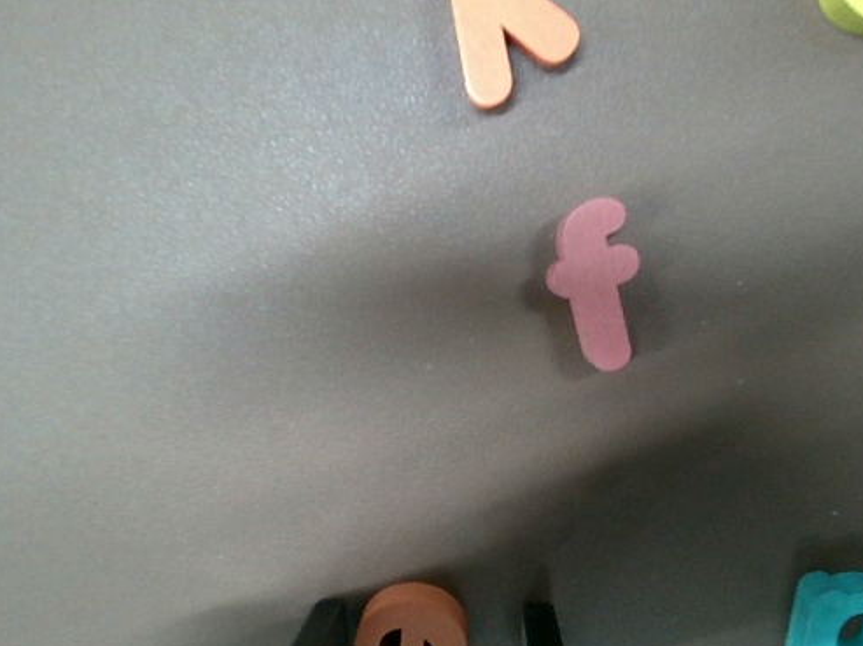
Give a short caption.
Colourful letters on a grey surface
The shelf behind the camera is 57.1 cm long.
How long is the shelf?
57.1 cm
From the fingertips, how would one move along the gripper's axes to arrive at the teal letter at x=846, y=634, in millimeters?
right: 96, up: 5, back: 8
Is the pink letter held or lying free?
The pink letter is lying free on the grey surface.
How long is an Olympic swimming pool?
50 metres
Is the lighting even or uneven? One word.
Uneven
